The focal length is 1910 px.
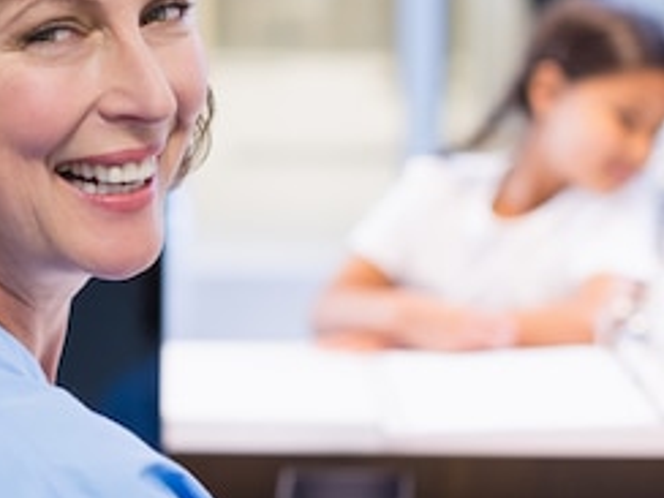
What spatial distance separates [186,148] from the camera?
1.21m

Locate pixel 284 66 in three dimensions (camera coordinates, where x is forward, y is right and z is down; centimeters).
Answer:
(781, -19, -75)

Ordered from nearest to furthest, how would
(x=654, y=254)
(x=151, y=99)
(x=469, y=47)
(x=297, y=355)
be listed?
(x=151, y=99)
(x=297, y=355)
(x=654, y=254)
(x=469, y=47)

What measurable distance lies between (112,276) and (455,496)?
111 cm

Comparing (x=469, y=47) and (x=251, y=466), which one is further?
(x=469, y=47)

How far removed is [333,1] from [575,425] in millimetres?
5682

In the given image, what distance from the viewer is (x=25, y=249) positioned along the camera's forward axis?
1043 millimetres

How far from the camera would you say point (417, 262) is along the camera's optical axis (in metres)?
2.82

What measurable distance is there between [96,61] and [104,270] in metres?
0.12

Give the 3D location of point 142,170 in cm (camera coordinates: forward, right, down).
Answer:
(106, -11, -4)

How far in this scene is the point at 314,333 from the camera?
9.20 ft

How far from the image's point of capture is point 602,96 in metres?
2.74

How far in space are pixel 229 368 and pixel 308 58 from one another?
5554 millimetres

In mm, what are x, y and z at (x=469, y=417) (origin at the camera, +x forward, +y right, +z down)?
(1925, 138, 169)

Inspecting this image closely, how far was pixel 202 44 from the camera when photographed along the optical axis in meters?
1.12

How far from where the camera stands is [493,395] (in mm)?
1994

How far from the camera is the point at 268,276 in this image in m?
6.92

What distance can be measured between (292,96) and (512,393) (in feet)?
19.3

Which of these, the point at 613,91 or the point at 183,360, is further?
the point at 613,91

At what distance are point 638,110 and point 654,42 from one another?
11 centimetres

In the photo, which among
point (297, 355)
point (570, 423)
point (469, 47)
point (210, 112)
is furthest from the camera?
point (469, 47)

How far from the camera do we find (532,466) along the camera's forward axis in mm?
2134

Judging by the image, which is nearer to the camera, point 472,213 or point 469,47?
point 472,213
